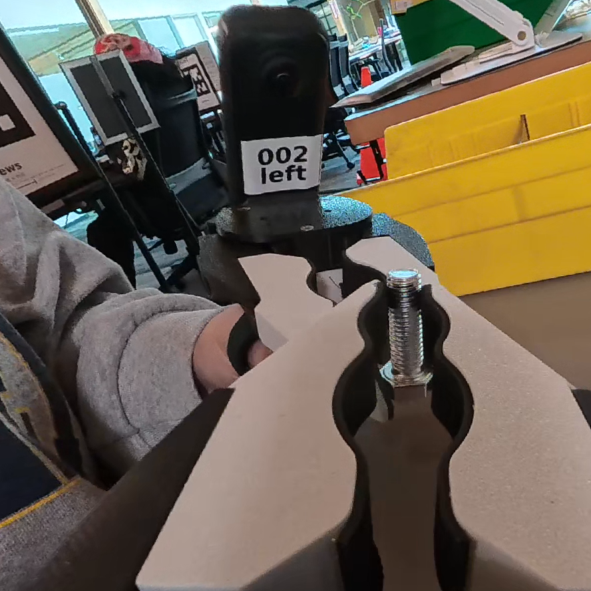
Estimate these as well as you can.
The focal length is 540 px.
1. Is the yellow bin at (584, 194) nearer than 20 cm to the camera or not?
nope
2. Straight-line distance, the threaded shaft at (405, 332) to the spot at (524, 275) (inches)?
~10.3 in
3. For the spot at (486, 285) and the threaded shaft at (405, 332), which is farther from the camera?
the spot at (486, 285)
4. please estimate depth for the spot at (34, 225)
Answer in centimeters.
The depth is 39.8 cm.
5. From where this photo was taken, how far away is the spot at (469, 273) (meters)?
About 0.376 m from the camera.
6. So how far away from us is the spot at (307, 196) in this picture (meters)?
I'd estimate 0.284 m.
